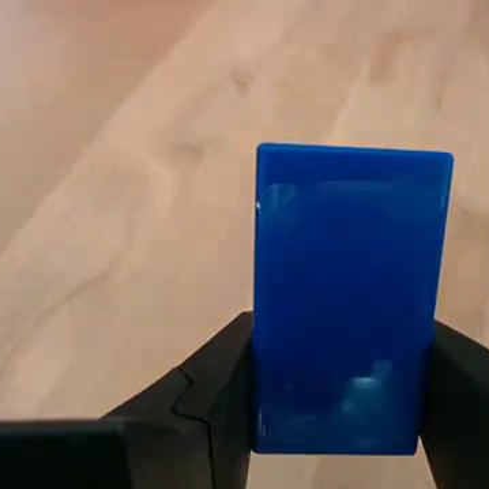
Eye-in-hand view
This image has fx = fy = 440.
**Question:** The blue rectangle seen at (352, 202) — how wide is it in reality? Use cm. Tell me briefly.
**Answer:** The real-world width of the blue rectangle seen at (352, 202) is close to 3.4cm.

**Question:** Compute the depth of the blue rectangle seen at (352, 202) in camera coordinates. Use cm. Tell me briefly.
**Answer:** From the viewpoint of this photo, the blue rectangle seen at (352, 202) is 8.0cm away.

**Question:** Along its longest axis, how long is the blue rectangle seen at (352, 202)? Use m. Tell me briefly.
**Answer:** The longest measurement of the blue rectangle seen at (352, 202) is around 0.059m.

